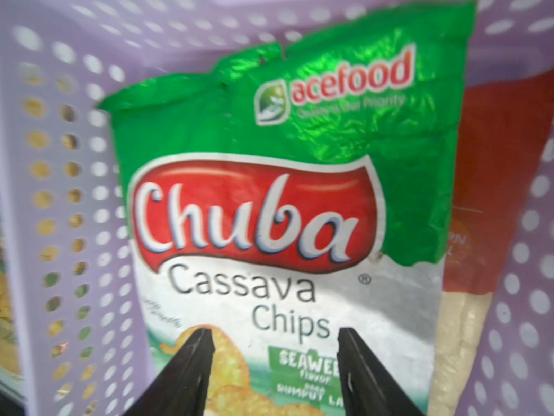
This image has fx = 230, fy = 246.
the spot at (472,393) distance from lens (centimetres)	12.5
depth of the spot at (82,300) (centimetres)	15.2
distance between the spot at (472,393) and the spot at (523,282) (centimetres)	6.8
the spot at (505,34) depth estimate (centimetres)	9.7
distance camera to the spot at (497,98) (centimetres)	10.0
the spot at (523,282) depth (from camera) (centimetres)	9.9
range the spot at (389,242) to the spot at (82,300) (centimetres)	18.8
